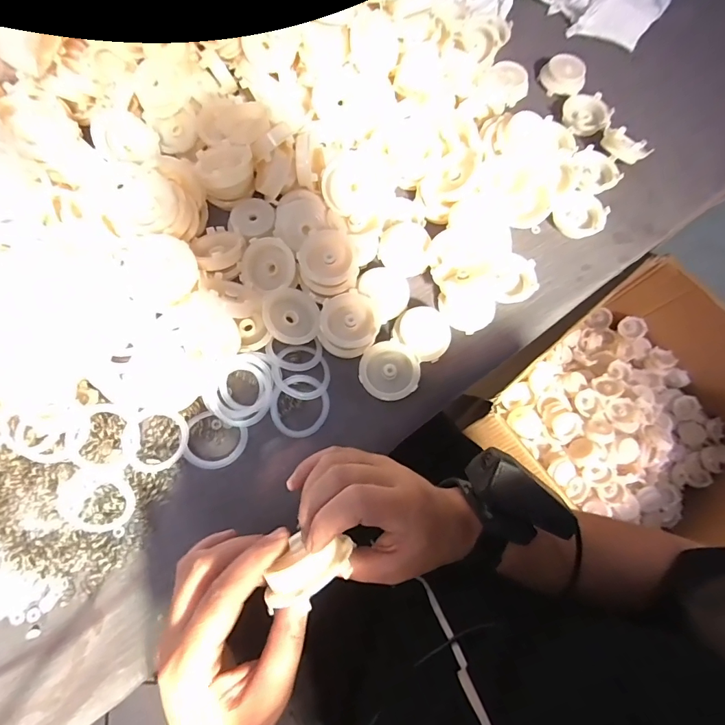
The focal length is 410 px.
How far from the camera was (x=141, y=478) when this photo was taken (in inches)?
13.24

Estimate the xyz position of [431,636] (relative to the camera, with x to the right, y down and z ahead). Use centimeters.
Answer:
(6.0, 23.7, 35.6)

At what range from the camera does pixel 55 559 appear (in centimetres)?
32.6

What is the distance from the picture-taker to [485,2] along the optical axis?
0.546m

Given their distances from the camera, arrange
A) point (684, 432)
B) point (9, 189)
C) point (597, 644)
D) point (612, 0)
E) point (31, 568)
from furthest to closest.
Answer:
point (684, 432) → point (612, 0) → point (9, 189) → point (31, 568) → point (597, 644)

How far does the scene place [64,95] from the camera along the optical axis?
43.2 cm

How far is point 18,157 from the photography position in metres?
0.359

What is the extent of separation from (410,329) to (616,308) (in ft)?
2.688

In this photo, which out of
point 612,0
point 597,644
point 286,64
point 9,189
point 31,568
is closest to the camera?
point 597,644

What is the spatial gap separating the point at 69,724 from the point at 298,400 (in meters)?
0.288

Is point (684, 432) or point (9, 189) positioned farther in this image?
point (684, 432)

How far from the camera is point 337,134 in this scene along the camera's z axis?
0.441 m

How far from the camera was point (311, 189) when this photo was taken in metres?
0.407

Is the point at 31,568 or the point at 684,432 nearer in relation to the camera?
the point at 31,568

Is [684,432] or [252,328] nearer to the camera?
[252,328]

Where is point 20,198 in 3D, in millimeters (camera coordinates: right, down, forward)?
(-300, -144, 361)

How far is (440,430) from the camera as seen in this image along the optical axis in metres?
0.553

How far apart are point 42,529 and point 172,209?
0.285 meters

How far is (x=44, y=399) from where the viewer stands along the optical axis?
0.343m

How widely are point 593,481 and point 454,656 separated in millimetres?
556

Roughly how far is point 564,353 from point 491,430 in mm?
308

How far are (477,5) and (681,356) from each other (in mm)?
796

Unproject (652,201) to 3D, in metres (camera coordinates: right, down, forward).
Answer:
(0.325, -0.181, 0.462)
